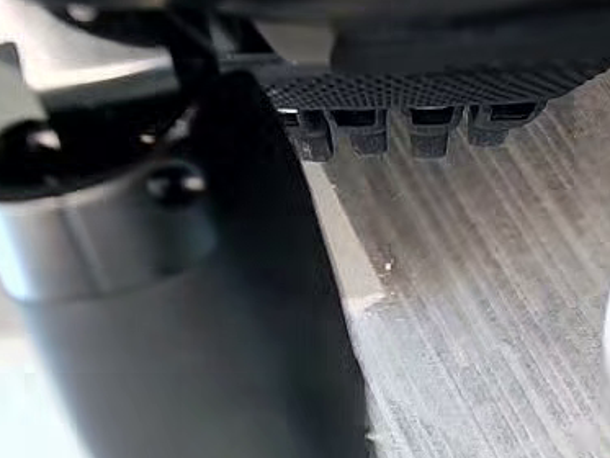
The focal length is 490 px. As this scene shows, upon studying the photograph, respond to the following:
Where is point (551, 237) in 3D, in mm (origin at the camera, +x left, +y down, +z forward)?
(-300, 10, 566)

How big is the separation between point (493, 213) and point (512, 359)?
0.189 meters

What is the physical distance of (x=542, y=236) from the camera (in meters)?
0.573

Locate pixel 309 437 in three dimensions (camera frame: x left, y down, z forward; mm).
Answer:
(-1, 26, 62)

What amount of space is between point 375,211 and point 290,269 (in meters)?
0.668

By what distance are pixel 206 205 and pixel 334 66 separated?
28 millimetres

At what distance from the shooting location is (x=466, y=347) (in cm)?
62.3

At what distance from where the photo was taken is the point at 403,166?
2.282 feet

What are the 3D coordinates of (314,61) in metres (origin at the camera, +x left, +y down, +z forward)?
(-0.001, -0.022, 0.066)

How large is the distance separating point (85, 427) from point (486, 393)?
24.83 inches

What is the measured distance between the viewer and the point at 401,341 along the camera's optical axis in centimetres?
68.2

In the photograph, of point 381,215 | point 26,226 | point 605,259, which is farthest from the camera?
point 381,215

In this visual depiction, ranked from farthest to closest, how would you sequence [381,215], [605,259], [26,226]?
[381,215] > [605,259] > [26,226]

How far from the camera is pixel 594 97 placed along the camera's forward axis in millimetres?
546

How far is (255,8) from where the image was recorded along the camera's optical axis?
0.173 feet

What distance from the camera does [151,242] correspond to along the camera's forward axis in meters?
0.052

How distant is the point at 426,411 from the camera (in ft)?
2.138

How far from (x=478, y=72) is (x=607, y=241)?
1.844 feet

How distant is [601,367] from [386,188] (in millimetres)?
367

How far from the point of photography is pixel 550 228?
56.8cm

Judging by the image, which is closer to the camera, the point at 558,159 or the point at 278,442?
the point at 278,442

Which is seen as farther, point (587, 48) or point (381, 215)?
point (381, 215)
